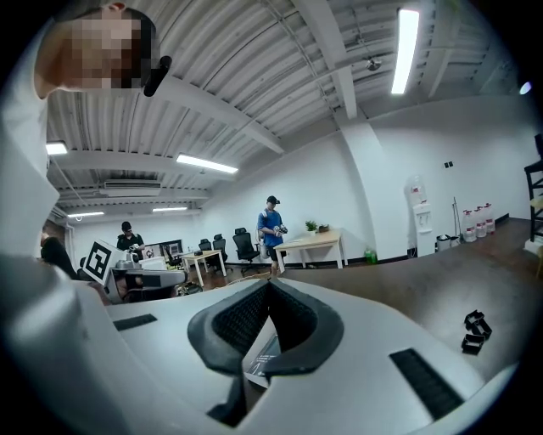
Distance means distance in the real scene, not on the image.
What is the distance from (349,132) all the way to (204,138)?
283.7 centimetres

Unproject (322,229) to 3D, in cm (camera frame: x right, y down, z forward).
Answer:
(107.2, 29.4, 241.7)

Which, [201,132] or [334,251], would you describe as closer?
[201,132]

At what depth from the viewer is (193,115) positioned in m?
1.574

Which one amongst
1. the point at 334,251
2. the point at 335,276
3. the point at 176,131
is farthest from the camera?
the point at 334,251

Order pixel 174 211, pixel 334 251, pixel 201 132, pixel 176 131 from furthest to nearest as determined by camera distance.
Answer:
pixel 174 211, pixel 334 251, pixel 201 132, pixel 176 131

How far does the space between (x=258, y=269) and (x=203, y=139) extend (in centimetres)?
344.6

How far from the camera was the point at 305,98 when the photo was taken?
1.715 m

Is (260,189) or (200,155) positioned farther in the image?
(260,189)

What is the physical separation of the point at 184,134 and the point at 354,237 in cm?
380.1

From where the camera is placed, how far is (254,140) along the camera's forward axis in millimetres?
2725

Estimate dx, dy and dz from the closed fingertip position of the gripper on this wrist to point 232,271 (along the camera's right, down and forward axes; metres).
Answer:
(-1.090, 1.665, 3.520)

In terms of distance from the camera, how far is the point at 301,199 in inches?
110.71

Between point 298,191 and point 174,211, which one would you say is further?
point 174,211

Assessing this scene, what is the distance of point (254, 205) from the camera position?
359.0 centimetres

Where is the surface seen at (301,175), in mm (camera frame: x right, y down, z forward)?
(738, -894, 2764)

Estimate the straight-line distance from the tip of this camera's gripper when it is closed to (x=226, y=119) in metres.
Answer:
2.174

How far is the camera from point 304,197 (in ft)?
9.100

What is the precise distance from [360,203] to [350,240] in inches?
29.58

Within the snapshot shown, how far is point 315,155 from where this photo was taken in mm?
2544

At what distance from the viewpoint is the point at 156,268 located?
1218mm

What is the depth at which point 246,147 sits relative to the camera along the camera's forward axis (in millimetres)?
2920

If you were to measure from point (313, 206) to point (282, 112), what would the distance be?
199.0cm

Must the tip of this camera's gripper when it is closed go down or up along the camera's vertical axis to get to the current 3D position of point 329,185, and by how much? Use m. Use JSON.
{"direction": "up", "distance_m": 0.655}

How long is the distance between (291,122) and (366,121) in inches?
58.86

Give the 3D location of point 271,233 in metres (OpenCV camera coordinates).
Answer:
(0.052, 0.316, 2.195)

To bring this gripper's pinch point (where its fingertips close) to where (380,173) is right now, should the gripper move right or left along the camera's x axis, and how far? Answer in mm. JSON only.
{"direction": "right", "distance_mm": 1899}
